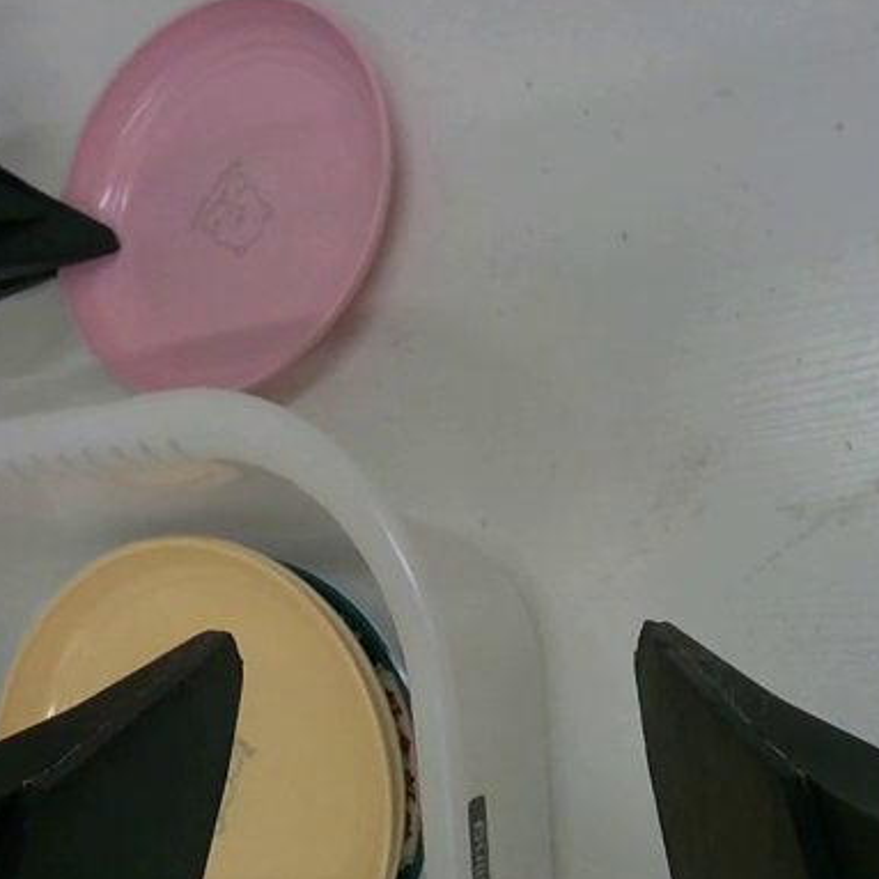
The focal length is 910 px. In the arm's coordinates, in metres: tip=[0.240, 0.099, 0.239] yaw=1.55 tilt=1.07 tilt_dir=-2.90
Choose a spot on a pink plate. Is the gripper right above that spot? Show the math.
Pink plate: pixel (237, 143)
Spot straight below the gripper: (702, 650)
Offset right in the image ~ -0.214 m
Offset up in the image ~ 0.253 m
Image right, in the arm's axes = (cos(yaw), sin(yaw)) = (cos(1.55), sin(1.55)) = (0.021, 1.000)
Image up, in the arm's axes = (-sin(yaw), cos(yaw)) = (-1.000, 0.021)
Move = offset right * image right + offset up * image up = -0.214 * (0.021, 1.000) + 0.253 * (-1.000, 0.021) = (-0.257, -0.209) m
Target = tip + move = (0.240, 0.099) + (-0.257, -0.209) = (-0.017, -0.110) m
Length of the move = sqrt((-0.257)**2 + (-0.209)**2) = 0.331 m
Lined up (within 0.02 m)? 0.331 >= 0.02, so no
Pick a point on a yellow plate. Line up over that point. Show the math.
Yellow plate: pixel (308, 843)
Spot straight below the gripper: (702, 650)
Offset right in the image ~ -0.146 m
Offset up in the image ~ -0.073 m
Image right, in the arm's axes = (cos(yaw), sin(yaw)) = (cos(1.55), sin(1.55)) = (0.021, 1.000)
Image up, in the arm's axes = (-sin(yaw), cos(yaw)) = (-1.000, 0.021)
Move = offset right * image right + offset up * image up = -0.146 * (0.021, 1.000) + (-0.073) * (-1.000, 0.021) = (0.070, -0.148) m
Target = tip + move = (0.240, 0.099) + (0.070, -0.148) = (0.310, -0.049) m
Length of the move = sqrt(0.070**2 + (-0.148)**2) = 0.164 m
Lined up to begin with (within 0.02 m)? 0.164 >= 0.02, so no
